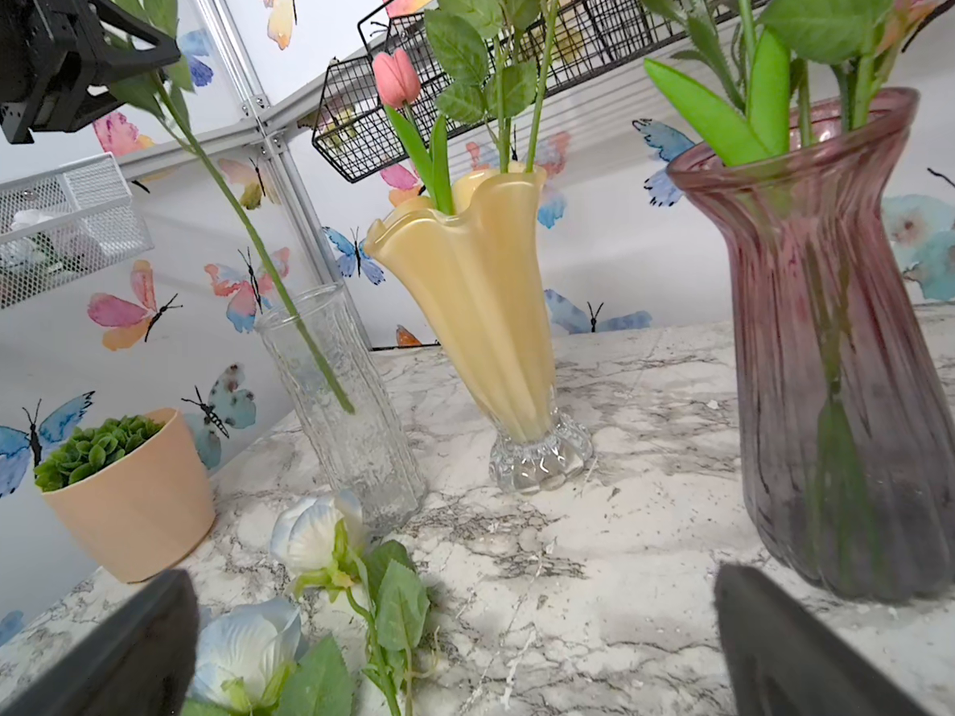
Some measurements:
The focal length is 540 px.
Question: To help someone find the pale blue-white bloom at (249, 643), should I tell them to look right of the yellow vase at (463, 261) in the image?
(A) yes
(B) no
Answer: B

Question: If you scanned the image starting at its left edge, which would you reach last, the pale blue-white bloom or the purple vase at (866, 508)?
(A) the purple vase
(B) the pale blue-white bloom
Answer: A

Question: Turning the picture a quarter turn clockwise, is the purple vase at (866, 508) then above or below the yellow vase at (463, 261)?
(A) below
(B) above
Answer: A

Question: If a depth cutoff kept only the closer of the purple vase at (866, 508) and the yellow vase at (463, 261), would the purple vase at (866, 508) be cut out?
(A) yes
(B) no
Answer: B

